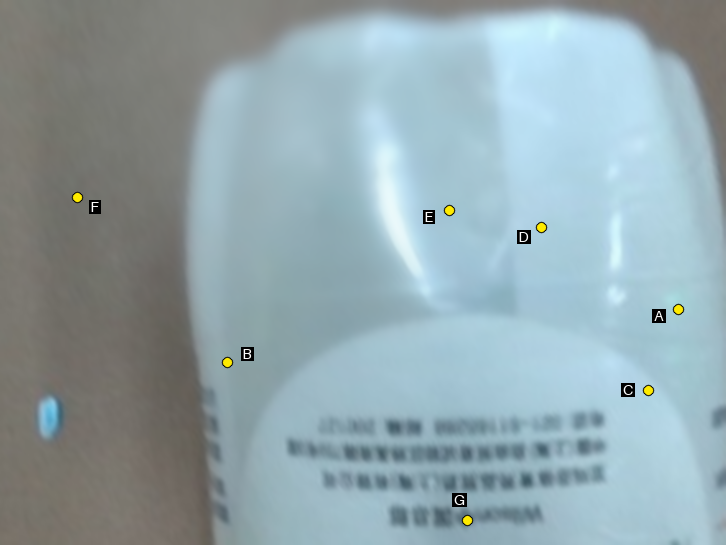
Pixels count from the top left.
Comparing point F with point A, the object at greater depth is point F.
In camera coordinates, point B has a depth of 12.3 cm.
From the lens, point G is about 10.8 cm away.
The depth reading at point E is 11.2 cm.
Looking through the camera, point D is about 11.0 cm away.
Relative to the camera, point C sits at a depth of 11.0 cm.
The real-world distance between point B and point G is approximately 3.6 cm.
